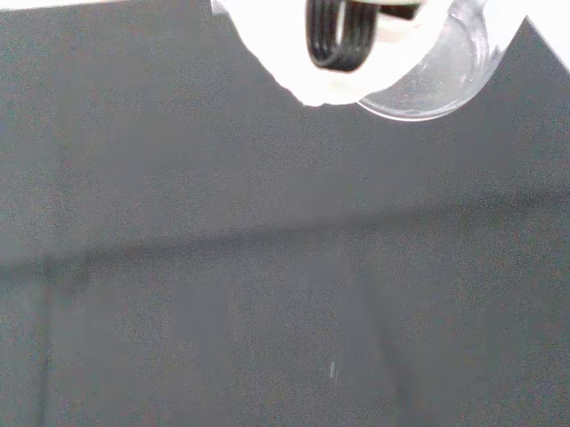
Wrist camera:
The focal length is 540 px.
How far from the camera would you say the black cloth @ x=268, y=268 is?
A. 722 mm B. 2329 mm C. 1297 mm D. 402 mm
D
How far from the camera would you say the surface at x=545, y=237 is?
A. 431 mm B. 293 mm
A
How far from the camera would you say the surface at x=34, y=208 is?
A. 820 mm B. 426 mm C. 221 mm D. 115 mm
B
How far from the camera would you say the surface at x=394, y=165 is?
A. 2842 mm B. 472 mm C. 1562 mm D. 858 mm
B
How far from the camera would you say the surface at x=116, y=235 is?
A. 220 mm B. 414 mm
B
